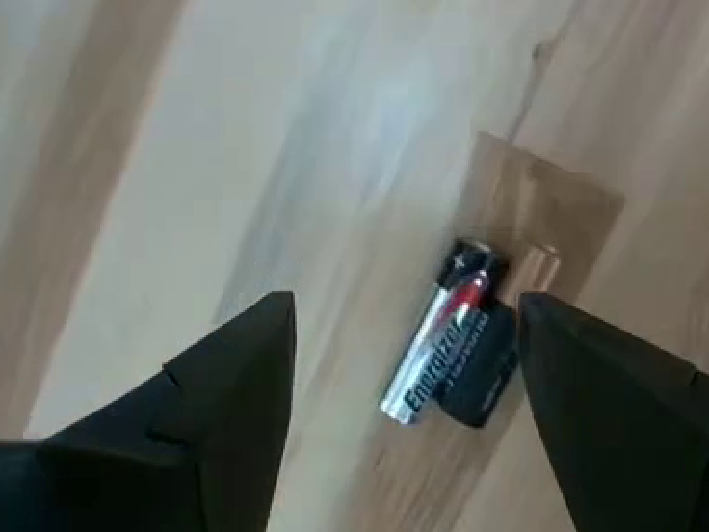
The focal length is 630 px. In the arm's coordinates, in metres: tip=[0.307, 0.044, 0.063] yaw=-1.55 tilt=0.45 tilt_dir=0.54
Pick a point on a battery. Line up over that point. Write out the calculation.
Battery: at (472, 266)
Spot straight below the gripper: (438, 298)
Gap right in the picture: about 0.008 m
Gap up in the picture: about 0.008 m
Picture right, in the arm's axes = (cos(yaw), sin(yaw)) = (cos(-1.55), sin(-1.55)) = (0.021, -1.000)
Picture up, in the arm's axes = (-sin(yaw), cos(yaw)) = (1.000, 0.021)
Move = gap right * picture right + gap up * picture up = 0.008 * (0.021, -1.000) + 0.008 * (1.000, 0.021) = (0.008, -0.008) m
New position = tip + move = (0.307, 0.044) + (0.008, -0.008) = (0.315, 0.036) m
Distance to move = sqrt(0.008^2 + (-0.008)^2) = 0.011 m
Lined up before moving (within 0.02 m)? 0.011 < 0.02, so yes
